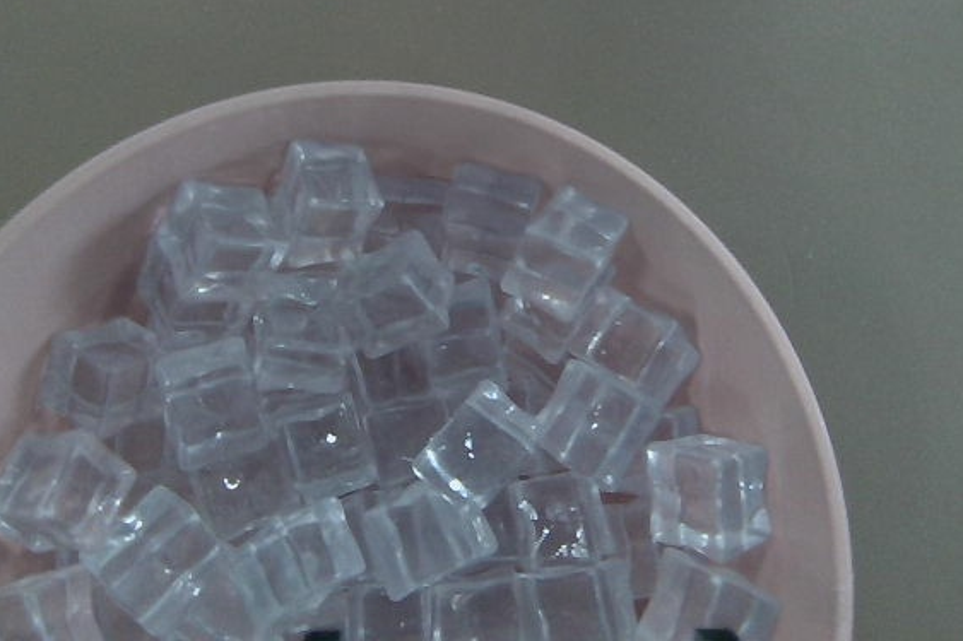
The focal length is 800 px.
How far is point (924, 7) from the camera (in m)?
0.321
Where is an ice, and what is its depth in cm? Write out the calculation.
Location: (707, 477)
Edge pixels: (706, 434), (712, 559)
Apparent size = sqrt((712 - 706)^2 + (559 - 434)^2) = 125 px
Actual size: about 2.9 cm
Depth = focal length * actual size / apparent size = 800 * 2.9 / 125 = 18.6 cm
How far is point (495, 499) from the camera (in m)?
0.196
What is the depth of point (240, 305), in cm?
19.5
